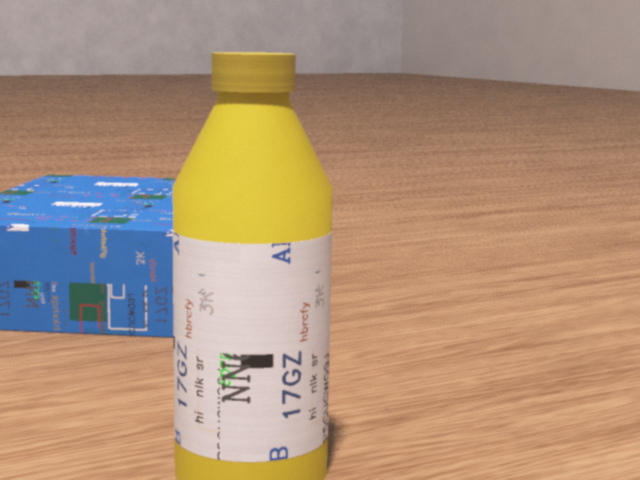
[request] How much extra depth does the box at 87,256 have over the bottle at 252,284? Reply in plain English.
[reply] Around 21.5 cm, I think.
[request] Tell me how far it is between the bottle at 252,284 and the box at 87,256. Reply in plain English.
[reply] About 23.8 cm.
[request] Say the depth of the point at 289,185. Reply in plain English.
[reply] The depth is 37.9 cm.
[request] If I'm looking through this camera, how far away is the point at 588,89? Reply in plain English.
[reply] Its depth is about 329.1 cm.
